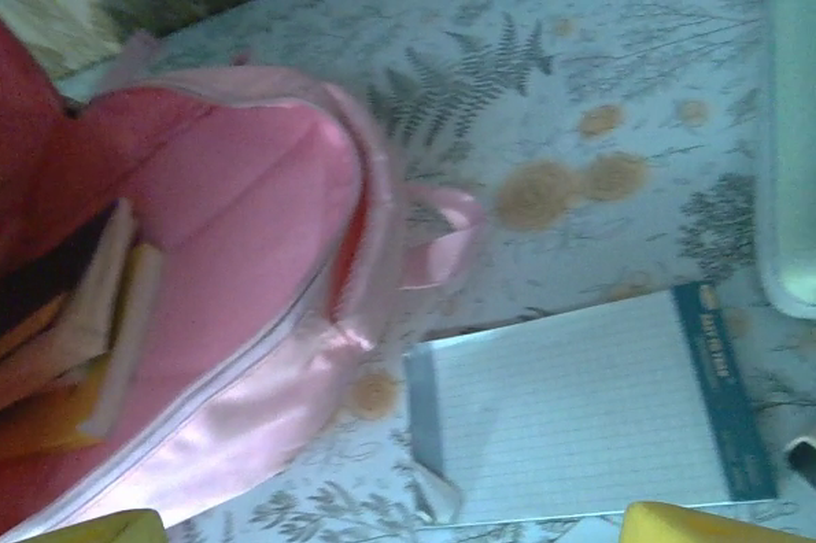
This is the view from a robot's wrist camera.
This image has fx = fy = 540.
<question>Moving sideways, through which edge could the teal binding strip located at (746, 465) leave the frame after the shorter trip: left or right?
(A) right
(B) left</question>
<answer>A</answer>
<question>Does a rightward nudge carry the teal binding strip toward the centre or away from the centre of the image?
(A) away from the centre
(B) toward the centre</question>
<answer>A</answer>
